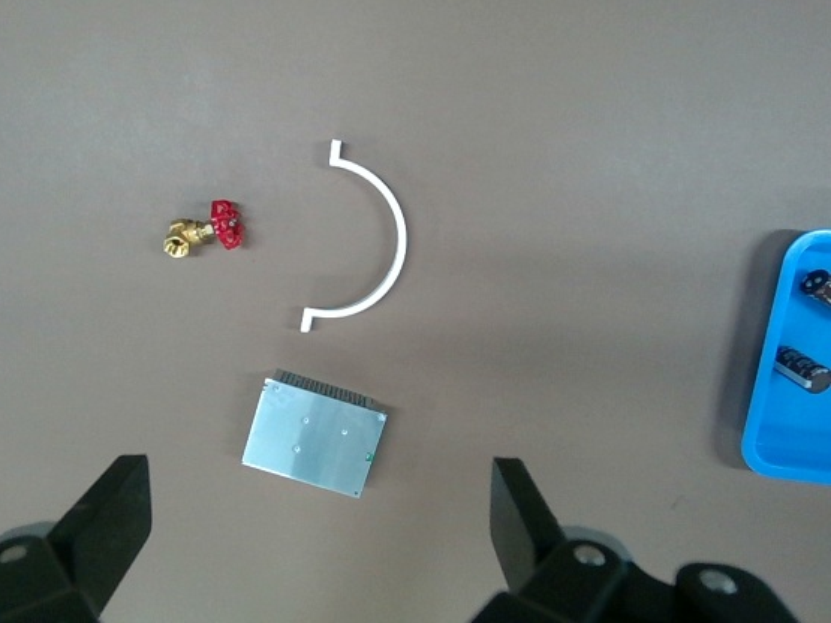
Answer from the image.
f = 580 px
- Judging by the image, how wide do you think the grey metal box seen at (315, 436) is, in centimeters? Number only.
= 13.2
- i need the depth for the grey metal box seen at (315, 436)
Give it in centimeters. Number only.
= 60.1
